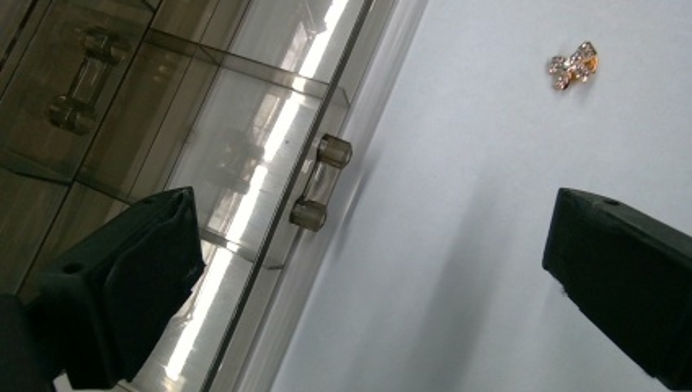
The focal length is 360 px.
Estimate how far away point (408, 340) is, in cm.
13.2
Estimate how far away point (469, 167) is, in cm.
13.8
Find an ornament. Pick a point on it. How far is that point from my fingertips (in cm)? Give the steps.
Where the fingertips would meet: pixel (377, 202), depth: about 11.2 cm
Ornament: pixel (573, 66), depth: about 13.2 cm
Ahead = object depth - fingertip depth = 13.2 - 11.2 = 2.0 cm
Right of the fingertips: about 7.5 cm
Down from the fingertips: about -5.1 cm
Straight-line distance = sqrt(ahead^2 + right^2 + down^2) = sqrt(2.0^2 + 7.5^2 + (-5.1)^2) = 9.3 cm
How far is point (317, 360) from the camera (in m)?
0.137
